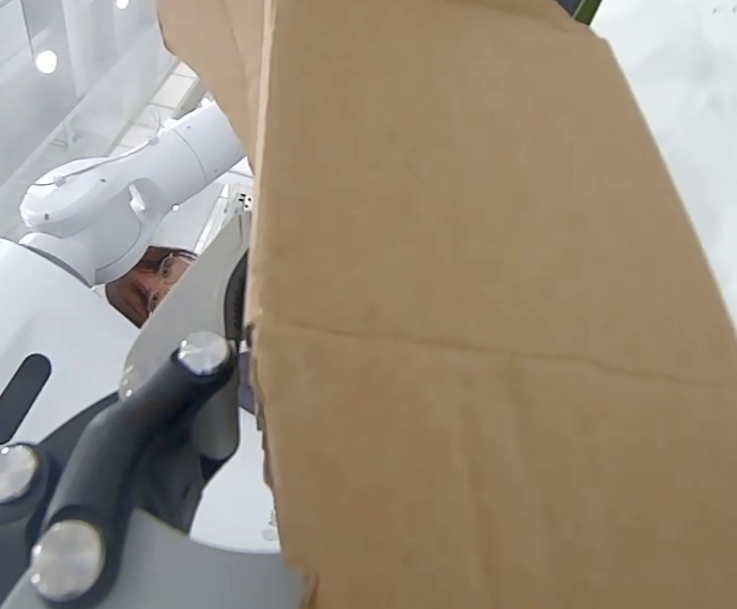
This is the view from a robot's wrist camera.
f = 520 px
### The cardboard at pixel <469, 330> is it farther from camera than the spot at <30, 45>?
No

### quick check: the spot at <30, 380> or the spot at <426, 343> closer to cam?
spot at <426, 343>

### Which one is closer up, the spot at <80, 265> or the spot at <734, 39>?
spot at <734, 39>

### Order the spot at <700, 228> and the spot at <460, 445> by distance to the camera: which is closest?
spot at <460, 445>

### The cardboard at pixel <469, 330> to the spot at <734, 39>, how far, in cm? Just the number.
41.4

### need distance the spot at <30, 380> to the spot at <700, 228>
Report lengths in cm. Just the number.
49.2

